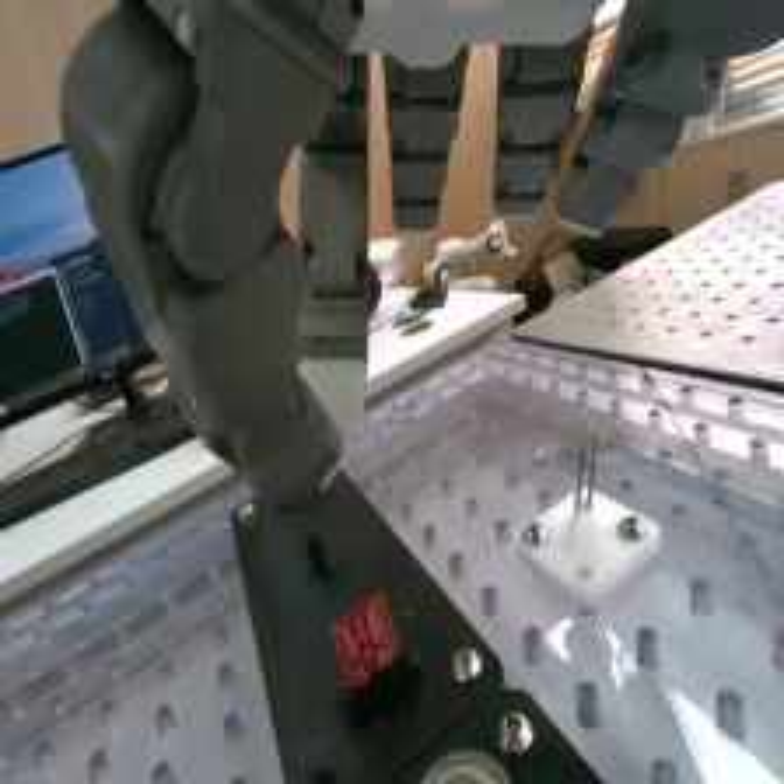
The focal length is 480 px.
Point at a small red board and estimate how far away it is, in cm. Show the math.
Location: (369, 642)
Edge pixels: (338, 649), (396, 634)
Size in pixels = √((396 - 338)² + (649 - 634)²) = 60 px
Physical size ≈ 1.9 cm
Distance from the camera = focal length · physical size / size in pixels = 480 · 1.9 / 60 = 15.2 cm
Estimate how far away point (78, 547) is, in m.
0.562
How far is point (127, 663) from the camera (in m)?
0.228
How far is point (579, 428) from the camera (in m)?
0.264
